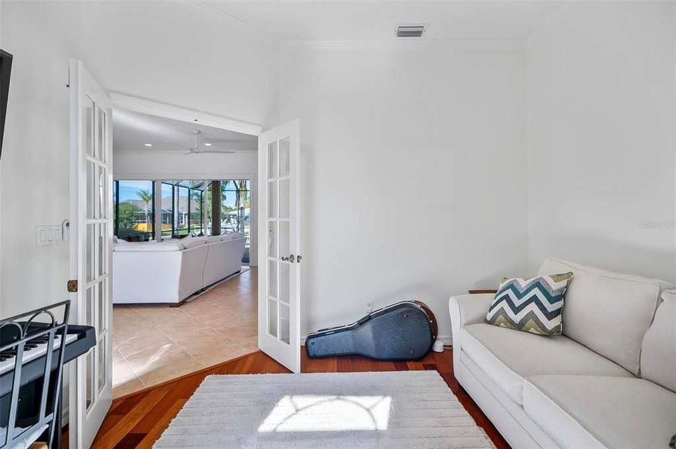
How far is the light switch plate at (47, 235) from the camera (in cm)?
171.2
